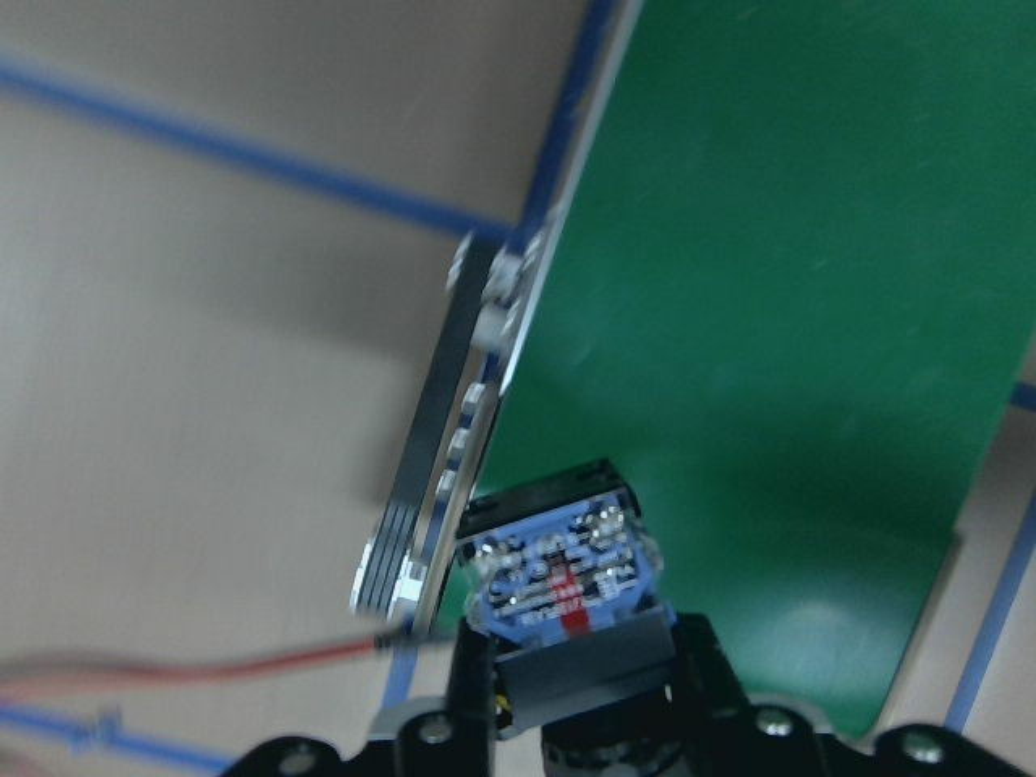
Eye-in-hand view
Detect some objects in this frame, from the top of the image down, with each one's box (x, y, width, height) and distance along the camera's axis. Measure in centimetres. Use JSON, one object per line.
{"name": "green board", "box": [479, 0, 557, 735], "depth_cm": 22.3}
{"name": "red cable", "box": [0, 638, 390, 65], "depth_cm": 31.1}

